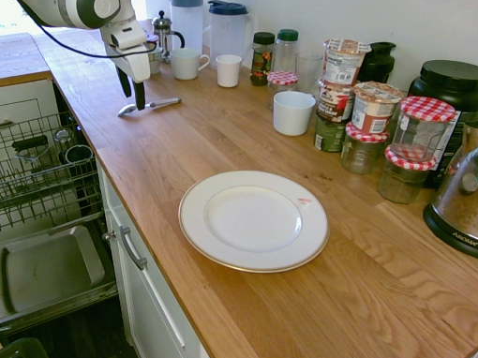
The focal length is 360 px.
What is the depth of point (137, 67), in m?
0.783
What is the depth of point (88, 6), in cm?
66.7
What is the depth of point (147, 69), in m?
0.797
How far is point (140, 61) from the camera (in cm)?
78.0
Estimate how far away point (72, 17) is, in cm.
68.1
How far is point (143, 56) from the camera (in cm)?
78.1
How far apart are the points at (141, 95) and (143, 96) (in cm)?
0.8
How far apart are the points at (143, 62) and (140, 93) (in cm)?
10.0
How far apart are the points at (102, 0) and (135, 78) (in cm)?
17.1
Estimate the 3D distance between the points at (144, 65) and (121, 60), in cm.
8.3
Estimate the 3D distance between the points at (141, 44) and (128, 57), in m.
0.040
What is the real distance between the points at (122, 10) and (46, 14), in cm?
15.1
